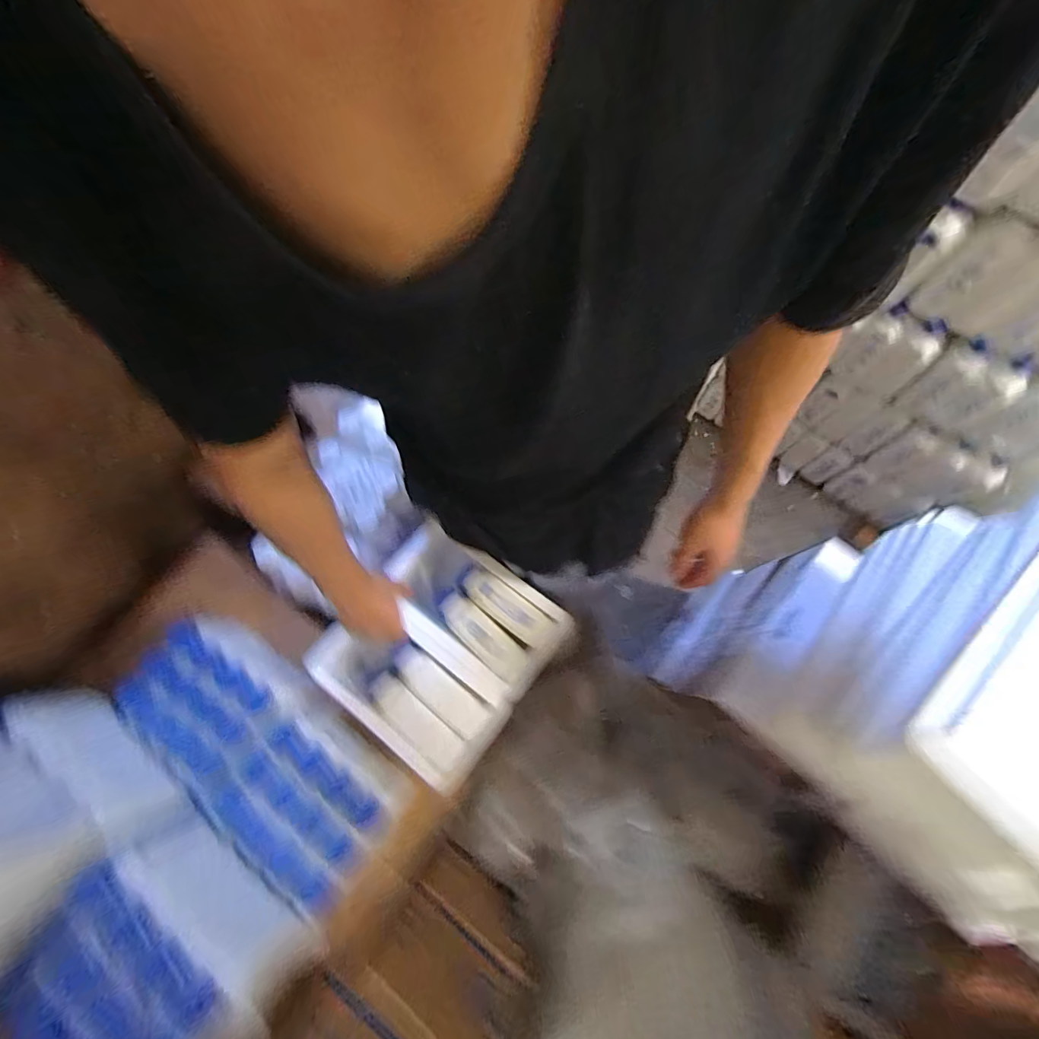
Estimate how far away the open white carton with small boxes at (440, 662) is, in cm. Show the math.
Edges: (515, 571), (372, 736)
Actual size ≈ 33.1 cm
Size in pixels = √((515 - 372)² + (736 - 571)²) = 218 px
Focal length ≈ 460 px
Depth = focal length × actual size / size in pixels = 460 × 33.1 / 218 = 69.8 cm
